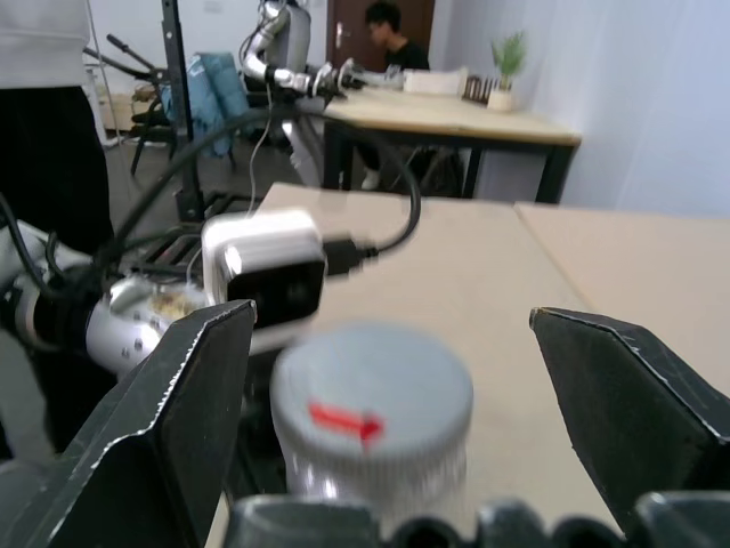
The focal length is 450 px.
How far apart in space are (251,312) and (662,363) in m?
0.080

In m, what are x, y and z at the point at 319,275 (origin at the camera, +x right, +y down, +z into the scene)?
(-0.017, 0.002, 0.189)

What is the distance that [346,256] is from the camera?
0.213 m

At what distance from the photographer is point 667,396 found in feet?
0.210

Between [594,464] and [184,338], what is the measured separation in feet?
0.248

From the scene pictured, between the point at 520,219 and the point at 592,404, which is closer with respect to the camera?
the point at 592,404

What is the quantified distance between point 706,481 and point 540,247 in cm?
58.6

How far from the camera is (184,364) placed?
0.219ft

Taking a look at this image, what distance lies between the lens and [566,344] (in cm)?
8.9

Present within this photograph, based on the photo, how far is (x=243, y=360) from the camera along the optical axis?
0.312ft

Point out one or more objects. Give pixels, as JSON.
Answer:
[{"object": "lid", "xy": [372, 388]}]

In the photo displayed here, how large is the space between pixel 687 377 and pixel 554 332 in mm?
29

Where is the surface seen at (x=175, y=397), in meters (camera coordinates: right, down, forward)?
(-0.026, 0.018, 0.062)

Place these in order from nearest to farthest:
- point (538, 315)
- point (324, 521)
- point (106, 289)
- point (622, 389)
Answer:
point (324, 521), point (622, 389), point (538, 315), point (106, 289)

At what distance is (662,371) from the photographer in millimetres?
67

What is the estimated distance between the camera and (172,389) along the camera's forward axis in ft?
0.205

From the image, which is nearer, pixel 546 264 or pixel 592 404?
pixel 592 404

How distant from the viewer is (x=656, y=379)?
0.219 ft
